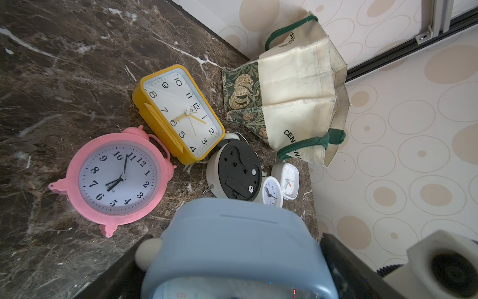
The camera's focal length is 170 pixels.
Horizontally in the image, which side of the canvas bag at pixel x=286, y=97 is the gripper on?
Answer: left
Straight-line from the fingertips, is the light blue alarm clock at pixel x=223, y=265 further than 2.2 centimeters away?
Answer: Yes.
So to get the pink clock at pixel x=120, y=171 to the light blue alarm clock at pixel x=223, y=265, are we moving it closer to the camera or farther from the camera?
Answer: closer
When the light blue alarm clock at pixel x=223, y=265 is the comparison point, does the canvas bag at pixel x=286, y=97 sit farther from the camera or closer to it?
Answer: farther
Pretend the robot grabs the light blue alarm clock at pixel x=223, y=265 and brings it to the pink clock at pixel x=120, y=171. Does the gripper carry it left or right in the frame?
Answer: left
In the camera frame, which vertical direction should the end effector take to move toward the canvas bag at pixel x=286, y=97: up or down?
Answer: up
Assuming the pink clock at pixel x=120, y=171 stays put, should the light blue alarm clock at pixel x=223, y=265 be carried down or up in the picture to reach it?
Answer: up
